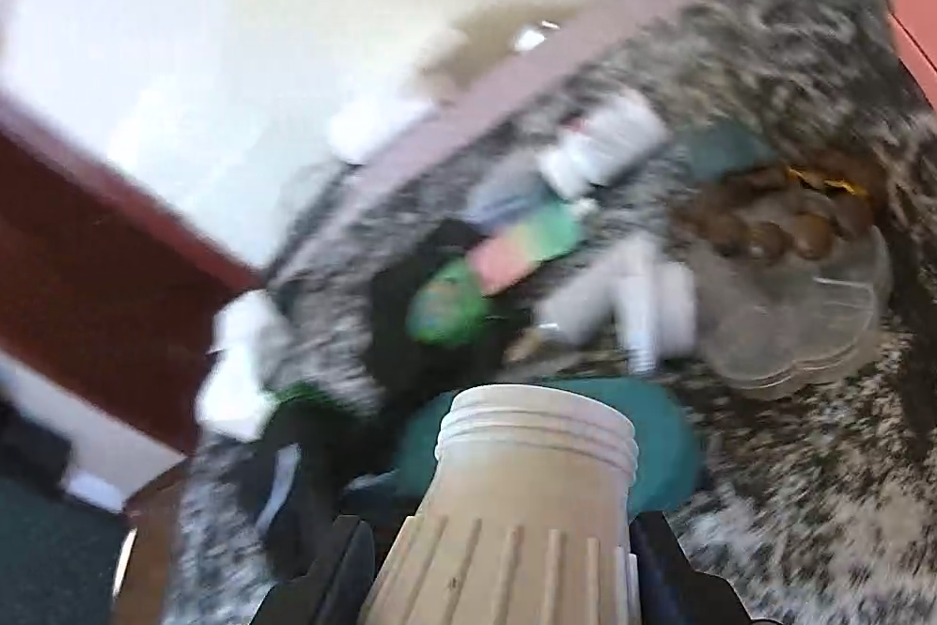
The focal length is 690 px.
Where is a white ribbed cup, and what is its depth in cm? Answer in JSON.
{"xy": [513, 571], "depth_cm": 8.8}
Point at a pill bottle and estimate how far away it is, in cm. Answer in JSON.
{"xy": [607, 139], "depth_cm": 42.1}
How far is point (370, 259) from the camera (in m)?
0.580
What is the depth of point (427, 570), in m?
0.090
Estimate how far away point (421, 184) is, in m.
0.594
